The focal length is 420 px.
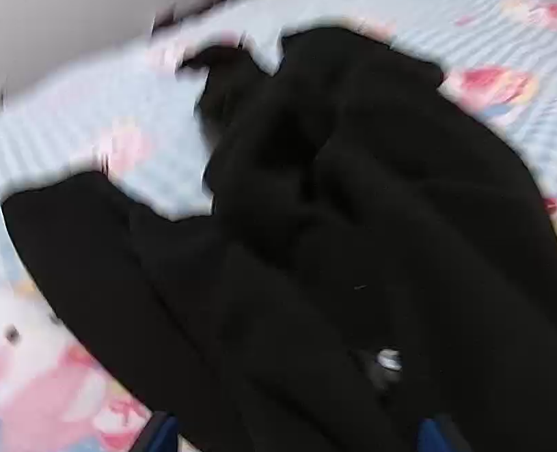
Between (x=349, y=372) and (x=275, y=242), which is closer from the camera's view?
(x=349, y=372)

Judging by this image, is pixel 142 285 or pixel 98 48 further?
pixel 98 48

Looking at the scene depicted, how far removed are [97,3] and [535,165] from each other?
2.113 metres

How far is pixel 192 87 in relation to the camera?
61.7 centimetres

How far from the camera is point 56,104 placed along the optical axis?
2.145ft

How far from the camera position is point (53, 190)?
361 mm

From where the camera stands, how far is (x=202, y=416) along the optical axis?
0.648 ft

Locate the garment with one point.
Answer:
[366,246]

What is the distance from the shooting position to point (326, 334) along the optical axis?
18.8cm

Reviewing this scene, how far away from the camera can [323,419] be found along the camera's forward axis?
0.514 ft

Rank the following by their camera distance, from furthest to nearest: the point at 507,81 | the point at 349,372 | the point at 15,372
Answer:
the point at 507,81 → the point at 15,372 → the point at 349,372

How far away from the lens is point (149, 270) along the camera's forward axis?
0.854ft

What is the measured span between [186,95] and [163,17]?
1838mm

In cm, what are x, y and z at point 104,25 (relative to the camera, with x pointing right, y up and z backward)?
(-86.7, 107.0, -187.1)

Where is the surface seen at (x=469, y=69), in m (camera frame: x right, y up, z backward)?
(0.290, 0.259, -0.587)

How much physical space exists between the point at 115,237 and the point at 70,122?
15.31 inches

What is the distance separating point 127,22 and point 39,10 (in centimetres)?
49.5

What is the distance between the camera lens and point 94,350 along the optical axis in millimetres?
236
